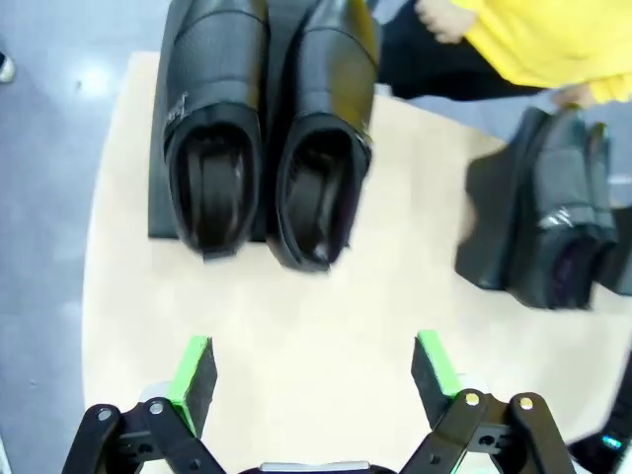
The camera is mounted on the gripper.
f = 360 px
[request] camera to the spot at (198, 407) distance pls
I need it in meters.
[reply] 0.119 m, roughly.
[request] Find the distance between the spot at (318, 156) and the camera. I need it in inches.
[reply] I'd estimate 11.2 in.
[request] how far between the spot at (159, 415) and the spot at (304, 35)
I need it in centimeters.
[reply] Just about 29.3 cm.
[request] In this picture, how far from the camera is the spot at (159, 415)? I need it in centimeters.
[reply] That's 9.4 cm.
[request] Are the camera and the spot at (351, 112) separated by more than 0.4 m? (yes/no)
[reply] No
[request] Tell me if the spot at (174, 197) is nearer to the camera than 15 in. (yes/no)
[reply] Yes
